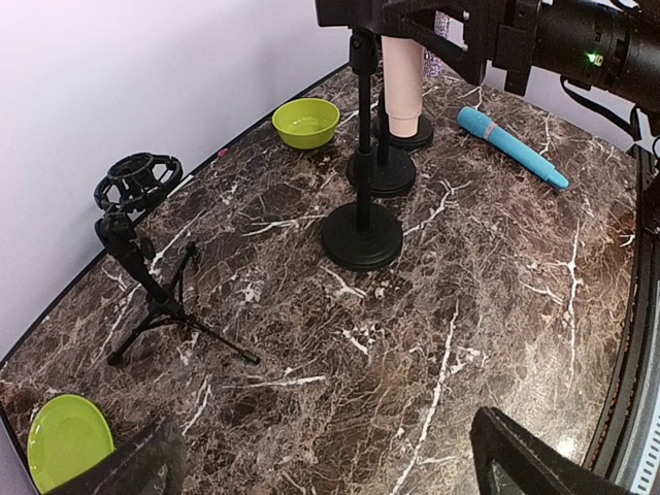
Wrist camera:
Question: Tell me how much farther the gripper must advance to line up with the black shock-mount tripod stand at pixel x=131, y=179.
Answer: 23.6cm.

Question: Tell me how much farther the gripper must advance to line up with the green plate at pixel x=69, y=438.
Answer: 13.2cm.

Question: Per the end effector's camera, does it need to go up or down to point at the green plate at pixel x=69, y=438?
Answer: Down.

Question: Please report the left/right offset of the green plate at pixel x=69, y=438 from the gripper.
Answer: Left by 31.8cm.

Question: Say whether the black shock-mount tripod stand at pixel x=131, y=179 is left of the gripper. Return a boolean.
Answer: True

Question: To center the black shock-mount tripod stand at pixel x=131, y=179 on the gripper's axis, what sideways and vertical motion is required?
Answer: Left by 18.4cm and up by 2.5cm.

